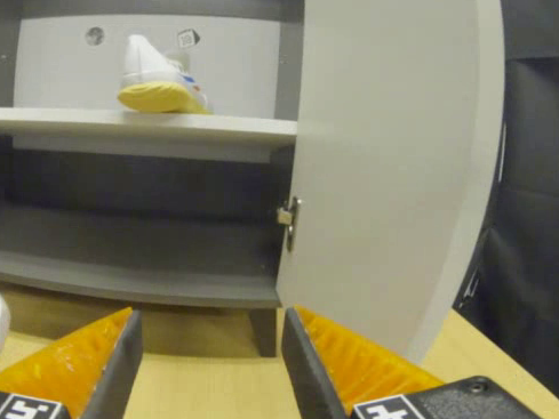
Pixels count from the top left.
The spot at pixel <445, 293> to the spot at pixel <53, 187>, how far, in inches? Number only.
25.7
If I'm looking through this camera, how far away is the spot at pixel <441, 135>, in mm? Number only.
142
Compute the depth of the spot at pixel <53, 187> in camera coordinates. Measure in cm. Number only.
57.4
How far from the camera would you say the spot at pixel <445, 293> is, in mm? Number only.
141
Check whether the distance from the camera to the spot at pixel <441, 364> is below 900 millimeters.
Yep
